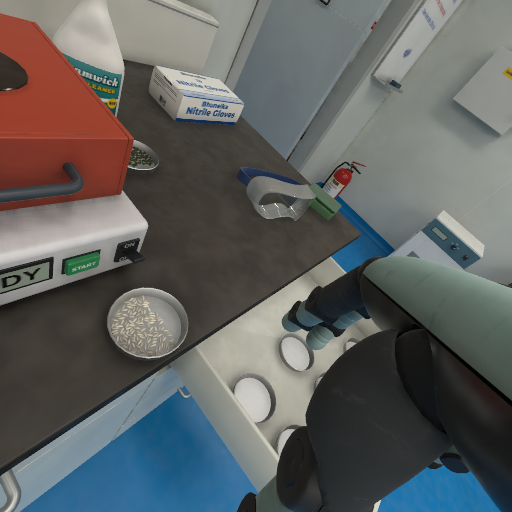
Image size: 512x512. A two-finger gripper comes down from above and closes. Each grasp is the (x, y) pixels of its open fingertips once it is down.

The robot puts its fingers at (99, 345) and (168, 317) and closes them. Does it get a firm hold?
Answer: Yes

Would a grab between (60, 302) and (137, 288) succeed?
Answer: No

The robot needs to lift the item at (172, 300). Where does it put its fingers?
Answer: [[97, 345], [170, 316]]

